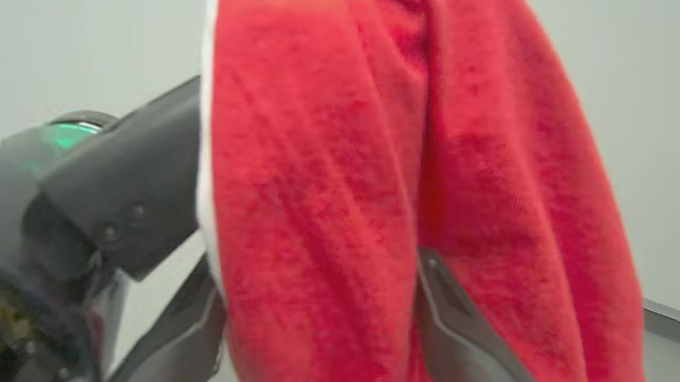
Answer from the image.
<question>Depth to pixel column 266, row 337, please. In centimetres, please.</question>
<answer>8.6</answer>
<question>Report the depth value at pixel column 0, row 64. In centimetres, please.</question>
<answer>51.5</answer>
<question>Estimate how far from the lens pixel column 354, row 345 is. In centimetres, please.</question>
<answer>9.0</answer>
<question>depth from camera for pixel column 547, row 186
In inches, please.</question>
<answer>4.0</answer>
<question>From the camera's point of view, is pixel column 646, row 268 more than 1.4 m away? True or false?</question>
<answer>False</answer>
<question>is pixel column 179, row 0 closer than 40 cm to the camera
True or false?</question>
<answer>False</answer>
